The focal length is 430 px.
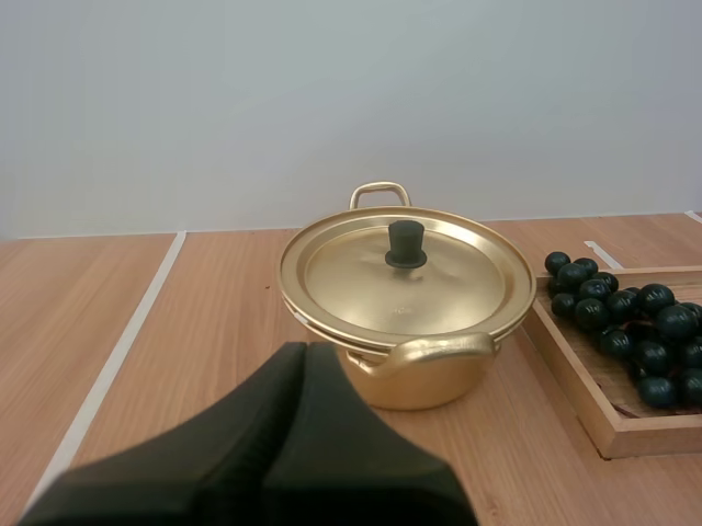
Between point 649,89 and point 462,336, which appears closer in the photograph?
point 462,336

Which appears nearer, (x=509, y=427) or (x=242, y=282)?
(x=509, y=427)

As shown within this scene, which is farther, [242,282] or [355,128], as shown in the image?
[355,128]

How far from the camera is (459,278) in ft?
0.91

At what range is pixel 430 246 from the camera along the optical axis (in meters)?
0.31

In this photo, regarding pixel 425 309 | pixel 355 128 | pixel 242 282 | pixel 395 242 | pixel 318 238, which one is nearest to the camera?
pixel 425 309

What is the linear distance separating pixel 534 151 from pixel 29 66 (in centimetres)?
50.8

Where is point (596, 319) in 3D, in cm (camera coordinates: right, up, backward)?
(16.4, -4.0, -29.4)

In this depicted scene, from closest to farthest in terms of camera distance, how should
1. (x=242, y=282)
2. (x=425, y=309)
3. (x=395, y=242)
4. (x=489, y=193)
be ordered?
1. (x=425, y=309)
2. (x=395, y=242)
3. (x=242, y=282)
4. (x=489, y=193)

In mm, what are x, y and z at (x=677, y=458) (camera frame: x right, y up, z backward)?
(186, -115, -247)

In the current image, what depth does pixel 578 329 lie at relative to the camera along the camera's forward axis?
0.33 metres

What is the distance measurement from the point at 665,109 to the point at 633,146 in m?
0.05

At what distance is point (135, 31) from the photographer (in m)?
0.38

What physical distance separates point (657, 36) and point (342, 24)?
0.31 m

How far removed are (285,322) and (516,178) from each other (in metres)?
0.31

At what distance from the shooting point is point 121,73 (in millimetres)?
396

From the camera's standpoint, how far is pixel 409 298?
0.851 feet

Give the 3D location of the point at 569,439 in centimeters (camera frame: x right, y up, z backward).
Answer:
(12.9, -10.9, -25.8)

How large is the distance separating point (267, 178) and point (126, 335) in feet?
0.70

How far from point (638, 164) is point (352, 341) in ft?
1.47

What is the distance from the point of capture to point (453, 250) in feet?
1.02

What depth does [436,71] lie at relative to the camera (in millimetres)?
420

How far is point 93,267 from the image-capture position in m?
0.42
